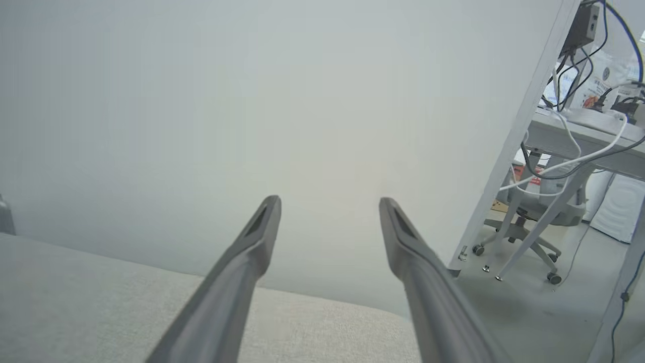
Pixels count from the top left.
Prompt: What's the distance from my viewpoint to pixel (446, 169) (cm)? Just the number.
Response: 48.7

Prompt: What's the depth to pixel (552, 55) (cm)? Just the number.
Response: 39.4

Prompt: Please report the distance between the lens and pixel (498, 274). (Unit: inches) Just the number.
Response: 61.6

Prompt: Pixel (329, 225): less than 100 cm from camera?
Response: yes

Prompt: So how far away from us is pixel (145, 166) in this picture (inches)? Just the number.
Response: 21.6

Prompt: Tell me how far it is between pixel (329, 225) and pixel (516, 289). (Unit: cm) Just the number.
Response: 156.8

